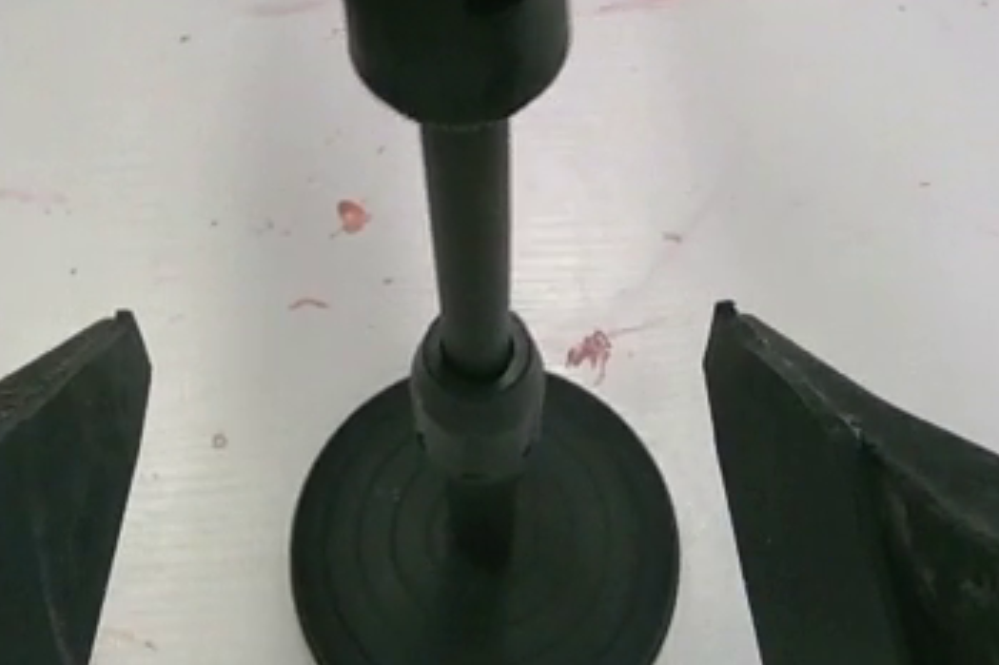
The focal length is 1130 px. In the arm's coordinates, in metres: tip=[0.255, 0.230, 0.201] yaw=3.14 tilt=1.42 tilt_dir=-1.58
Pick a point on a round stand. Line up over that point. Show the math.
Round stand: at (472, 663)
Going straight down, the gripper lands at: (450, 619)
Error right in the picture ~ 0.006 m
Error up in the picture ~ -0.011 m
Picture right, in the arm's axes = (cos(yaw), sin(yaw)) = (cos(3.14), sin(3.14)) = (-1.000, 0.002)
Picture up, in the arm's axes = (-sin(yaw), cos(yaw)) = (-0.002, -1.000)
Move = error right * picture right + error up * picture up = 0.006 * (-1.000, 0.002) + (-0.011) * (-0.002, -1.000) = (-0.006, 0.011) m
Goal = tip + move = (0.255, 0.230) + (-0.006, 0.011) = (0.249, 0.241) m
Length of the move = sqrt((-0.006)**2 + 0.011**2) = 0.013 m
Already lined up (within 0.02 m)? 0.013 < 0.02, so yes
